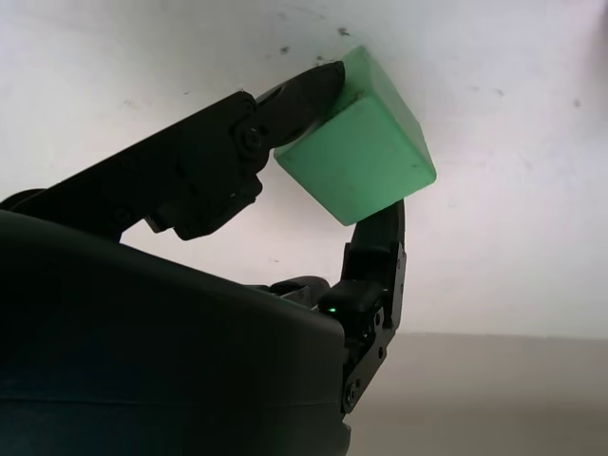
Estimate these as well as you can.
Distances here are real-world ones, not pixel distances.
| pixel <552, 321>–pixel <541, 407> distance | 9.2 inches. |
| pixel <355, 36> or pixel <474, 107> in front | Pixel <355, 36>. |
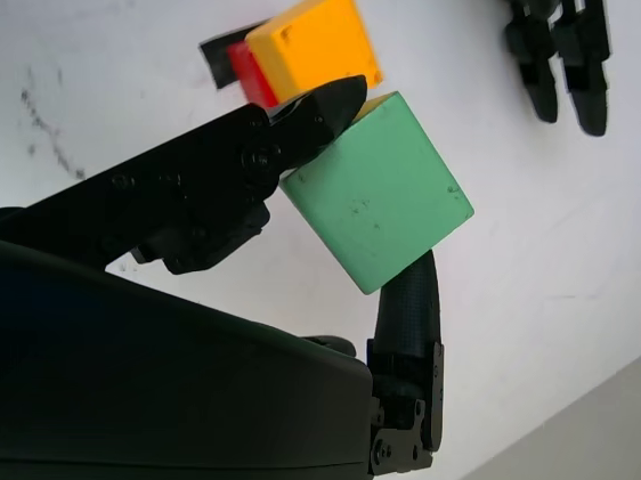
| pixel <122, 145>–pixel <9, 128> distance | 2.4 inches. |
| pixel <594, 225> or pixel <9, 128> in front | Pixel <9, 128>. |
